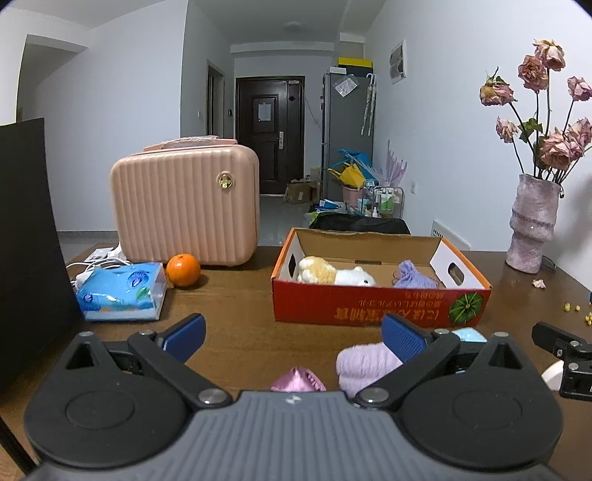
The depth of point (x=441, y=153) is 1.40 m.
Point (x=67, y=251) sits 2.49 m from the camera.
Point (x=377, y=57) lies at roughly 2.40 m from the camera.
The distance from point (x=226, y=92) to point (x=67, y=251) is 3.26 m.
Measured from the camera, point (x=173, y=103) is 2.30 m away.
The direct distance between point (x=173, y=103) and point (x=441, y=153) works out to 2.42 m.
